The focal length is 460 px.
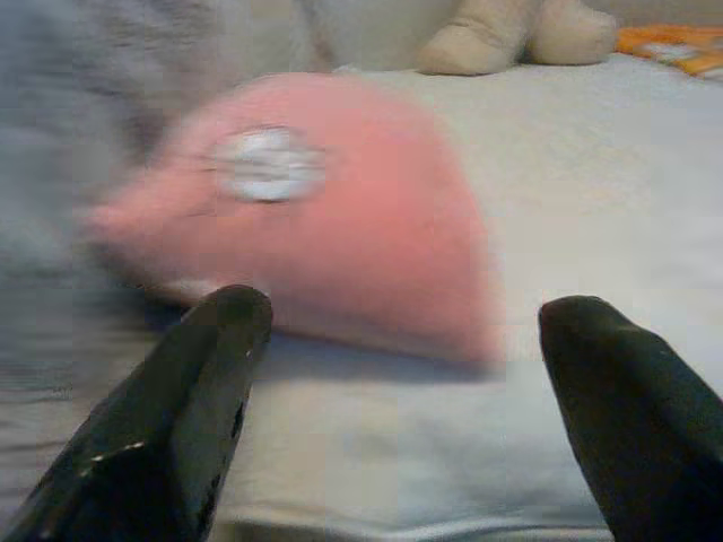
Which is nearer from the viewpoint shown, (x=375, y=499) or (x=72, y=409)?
(x=72, y=409)

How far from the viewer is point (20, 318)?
0.199 m

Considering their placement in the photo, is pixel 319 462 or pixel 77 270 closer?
pixel 77 270

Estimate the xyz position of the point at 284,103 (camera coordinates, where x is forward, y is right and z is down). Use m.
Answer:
(0.384, -0.068, -0.139)

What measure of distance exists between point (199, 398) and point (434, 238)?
258 millimetres

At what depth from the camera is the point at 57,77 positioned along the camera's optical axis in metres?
0.242

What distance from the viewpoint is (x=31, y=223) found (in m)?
0.212

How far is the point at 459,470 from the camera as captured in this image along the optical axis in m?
0.310

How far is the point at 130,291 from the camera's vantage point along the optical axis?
0.268 m

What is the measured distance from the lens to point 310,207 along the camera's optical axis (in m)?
0.288

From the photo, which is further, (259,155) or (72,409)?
(259,155)

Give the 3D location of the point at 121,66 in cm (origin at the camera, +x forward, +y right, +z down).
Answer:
(29.6, -15.8, -13.2)

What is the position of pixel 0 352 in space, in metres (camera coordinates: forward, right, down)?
(0.189, -0.151, 0.034)

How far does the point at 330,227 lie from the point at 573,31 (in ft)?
3.301

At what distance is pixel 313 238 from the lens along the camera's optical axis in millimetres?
282

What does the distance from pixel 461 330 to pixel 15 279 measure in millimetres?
244

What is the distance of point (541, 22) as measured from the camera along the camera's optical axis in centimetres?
104.1

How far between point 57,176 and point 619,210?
51.7 centimetres

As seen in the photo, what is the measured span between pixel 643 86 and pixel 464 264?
81.5 cm

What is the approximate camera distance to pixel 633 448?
2.65 inches

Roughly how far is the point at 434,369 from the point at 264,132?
20.7cm
